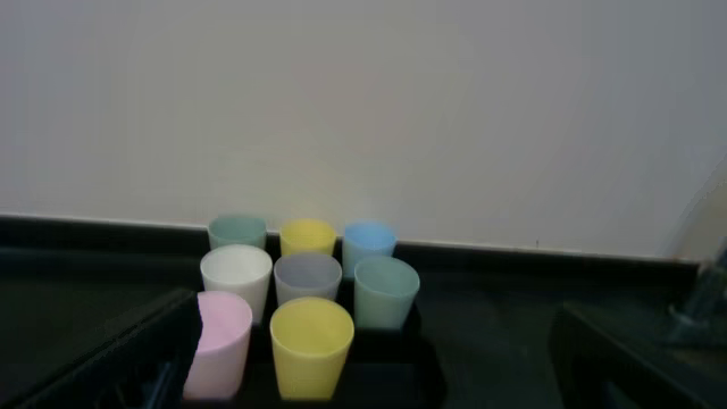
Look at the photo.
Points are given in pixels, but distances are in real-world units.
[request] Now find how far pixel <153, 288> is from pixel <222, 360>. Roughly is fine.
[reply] 0.24 m.
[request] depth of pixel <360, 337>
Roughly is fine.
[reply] 0.39 m.
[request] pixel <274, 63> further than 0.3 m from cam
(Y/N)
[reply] Y.
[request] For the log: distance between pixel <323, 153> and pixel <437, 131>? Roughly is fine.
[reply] 0.16 m.
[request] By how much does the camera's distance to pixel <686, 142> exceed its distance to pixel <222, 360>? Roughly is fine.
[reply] 0.24 m.
